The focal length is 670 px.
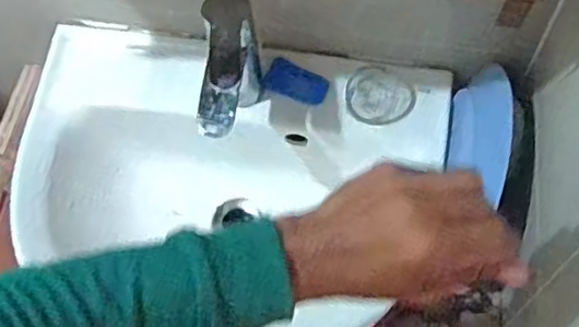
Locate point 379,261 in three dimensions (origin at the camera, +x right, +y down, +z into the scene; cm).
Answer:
(5.3, 5.8, 38.9)

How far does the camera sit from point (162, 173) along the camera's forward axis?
86.3 cm

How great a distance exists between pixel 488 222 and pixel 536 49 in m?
0.405

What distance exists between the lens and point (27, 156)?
76.9 centimetres

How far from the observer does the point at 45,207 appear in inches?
30.29

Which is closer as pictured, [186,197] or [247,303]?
[247,303]

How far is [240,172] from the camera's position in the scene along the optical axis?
34.99 inches

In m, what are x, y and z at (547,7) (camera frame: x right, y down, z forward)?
(0.282, -0.171, 0.711)

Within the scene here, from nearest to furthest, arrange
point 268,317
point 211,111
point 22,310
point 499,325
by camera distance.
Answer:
1. point 22,310
2. point 268,317
3. point 211,111
4. point 499,325

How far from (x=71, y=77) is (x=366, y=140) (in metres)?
0.351

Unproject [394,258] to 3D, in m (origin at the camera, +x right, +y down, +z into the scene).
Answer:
(0.061, 0.055, 0.382)

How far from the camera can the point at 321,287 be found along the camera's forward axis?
0.406 metres

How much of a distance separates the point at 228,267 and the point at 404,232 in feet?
0.342

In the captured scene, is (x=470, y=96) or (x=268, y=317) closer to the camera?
(x=268, y=317)

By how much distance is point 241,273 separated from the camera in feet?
1.295

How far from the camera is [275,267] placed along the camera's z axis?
400mm

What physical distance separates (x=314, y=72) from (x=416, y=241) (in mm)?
468

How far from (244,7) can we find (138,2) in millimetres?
165

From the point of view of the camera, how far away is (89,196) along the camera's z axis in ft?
2.655

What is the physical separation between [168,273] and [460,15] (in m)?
0.519

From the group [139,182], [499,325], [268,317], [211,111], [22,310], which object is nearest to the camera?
[22,310]

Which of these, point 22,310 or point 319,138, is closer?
point 22,310

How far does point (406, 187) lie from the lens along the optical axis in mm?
390
